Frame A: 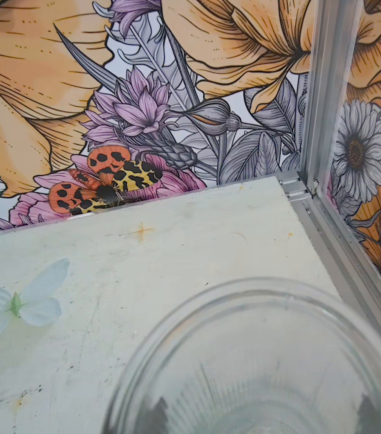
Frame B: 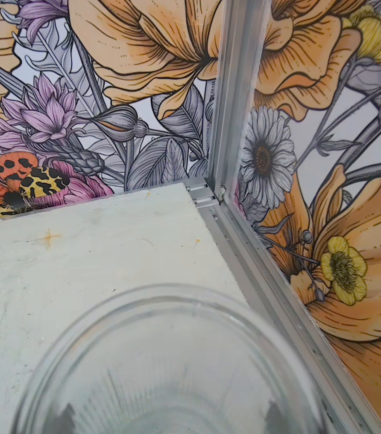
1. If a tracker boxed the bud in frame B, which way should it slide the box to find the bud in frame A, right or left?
right
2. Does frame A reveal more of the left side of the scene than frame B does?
yes
